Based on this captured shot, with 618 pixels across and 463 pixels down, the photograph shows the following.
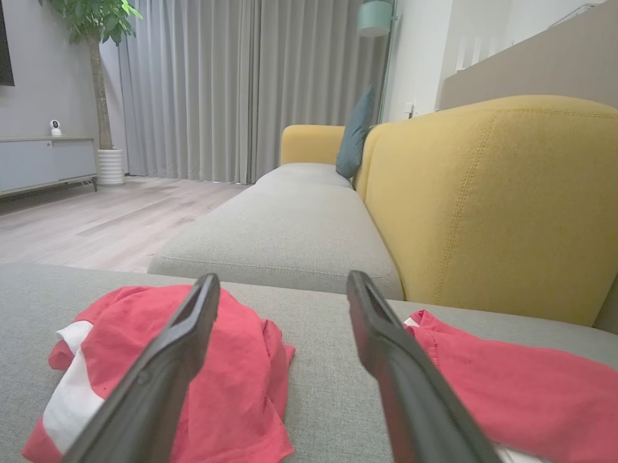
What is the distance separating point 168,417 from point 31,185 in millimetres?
2929

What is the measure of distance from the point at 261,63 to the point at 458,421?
157.06 inches

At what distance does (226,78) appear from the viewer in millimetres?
3581

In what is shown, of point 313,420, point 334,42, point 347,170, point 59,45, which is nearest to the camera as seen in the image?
point 313,420

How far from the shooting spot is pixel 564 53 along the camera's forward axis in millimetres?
805

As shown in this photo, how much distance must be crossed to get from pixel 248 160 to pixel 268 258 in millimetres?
3316

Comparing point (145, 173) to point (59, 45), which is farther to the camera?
point (145, 173)

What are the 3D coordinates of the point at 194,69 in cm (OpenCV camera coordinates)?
(-127.9, -181.0, 356.7)

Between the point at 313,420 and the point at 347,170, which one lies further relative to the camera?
the point at 347,170

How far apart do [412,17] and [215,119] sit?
2210 millimetres

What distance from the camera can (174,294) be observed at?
0.260 meters

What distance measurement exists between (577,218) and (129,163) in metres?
4.372

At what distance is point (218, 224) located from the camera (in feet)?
2.674

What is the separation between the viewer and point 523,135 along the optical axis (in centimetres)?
50.9

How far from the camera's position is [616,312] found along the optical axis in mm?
550

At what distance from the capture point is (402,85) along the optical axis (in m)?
2.648

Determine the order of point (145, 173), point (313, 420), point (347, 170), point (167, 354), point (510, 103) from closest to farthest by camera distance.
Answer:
point (167, 354), point (313, 420), point (510, 103), point (347, 170), point (145, 173)

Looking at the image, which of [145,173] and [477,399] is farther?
[145,173]

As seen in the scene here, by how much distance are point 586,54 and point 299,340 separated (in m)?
0.875

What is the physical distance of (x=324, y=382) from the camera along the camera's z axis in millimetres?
274

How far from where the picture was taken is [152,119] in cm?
372.0

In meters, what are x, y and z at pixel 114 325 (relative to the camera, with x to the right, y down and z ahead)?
(-0.152, 0.073, 0.228)

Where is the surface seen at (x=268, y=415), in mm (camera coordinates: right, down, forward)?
(-27, 125, 203)
